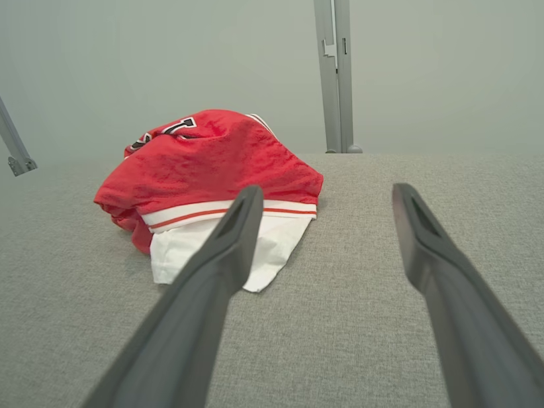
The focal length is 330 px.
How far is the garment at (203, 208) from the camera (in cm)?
30.1
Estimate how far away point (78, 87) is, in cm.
89.3
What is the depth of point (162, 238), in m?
0.280
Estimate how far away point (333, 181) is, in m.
0.416
